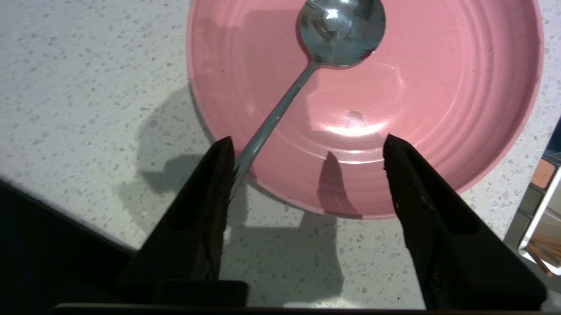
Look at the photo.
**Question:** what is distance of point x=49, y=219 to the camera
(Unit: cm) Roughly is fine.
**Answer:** About 17 cm from the camera.

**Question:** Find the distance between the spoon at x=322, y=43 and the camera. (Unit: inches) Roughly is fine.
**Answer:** Around 6 in.

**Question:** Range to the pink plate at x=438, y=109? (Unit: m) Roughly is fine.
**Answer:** The depth is 0.17 m.

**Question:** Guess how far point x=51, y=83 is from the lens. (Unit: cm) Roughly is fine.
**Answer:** About 18 cm from the camera.

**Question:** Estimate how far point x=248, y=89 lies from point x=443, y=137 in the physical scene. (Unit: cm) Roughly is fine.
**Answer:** They're about 12 cm apart.

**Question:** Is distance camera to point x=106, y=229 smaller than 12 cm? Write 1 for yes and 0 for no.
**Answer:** 0

